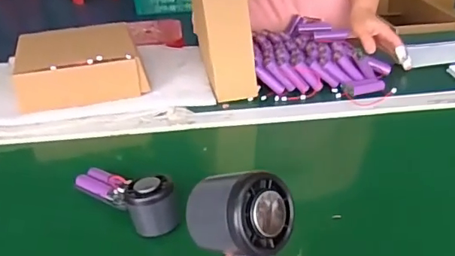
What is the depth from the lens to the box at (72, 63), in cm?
88.2
